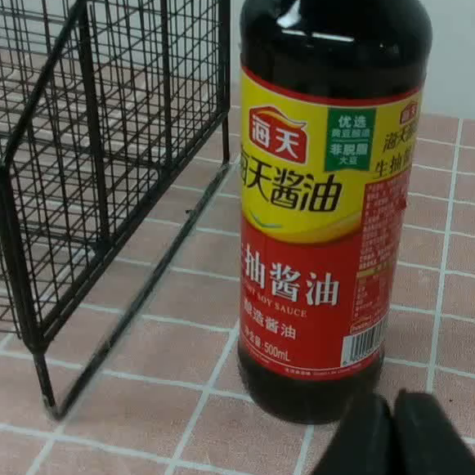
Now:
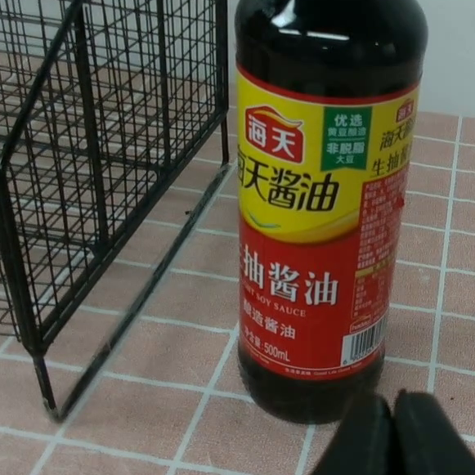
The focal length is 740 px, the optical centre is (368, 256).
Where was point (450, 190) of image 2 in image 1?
[451, 192]
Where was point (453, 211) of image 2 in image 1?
[453, 213]
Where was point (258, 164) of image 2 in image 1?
[261, 164]
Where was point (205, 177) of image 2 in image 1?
[206, 176]
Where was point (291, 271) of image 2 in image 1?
[292, 271]
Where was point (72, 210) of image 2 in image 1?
[73, 208]
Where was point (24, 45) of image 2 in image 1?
[27, 42]
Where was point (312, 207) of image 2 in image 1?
[315, 207]
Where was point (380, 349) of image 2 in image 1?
[380, 350]
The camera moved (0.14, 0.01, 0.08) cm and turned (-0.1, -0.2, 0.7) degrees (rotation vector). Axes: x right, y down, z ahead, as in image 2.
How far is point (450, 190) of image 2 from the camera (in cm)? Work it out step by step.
Same point in image 1: (451, 192)
Lens distortion: small
Without the rotation = (451, 192) rotated by (0.1, 0.2, -0.7) degrees = (453, 190)
Disparity in x = 453 - 450 = 3 px, too small to triangulate
Depth ≈ 51.2 cm
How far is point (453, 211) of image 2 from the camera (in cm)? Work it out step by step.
Same point in image 1: (453, 213)
Lens distortion: small
Without the rotation = (453, 213) rotated by (0.1, 0.2, -0.7) degrees = (455, 211)
Disparity in x = 455 - 453 = 2 px, too small to triangulate
Depth ≈ 49.0 cm
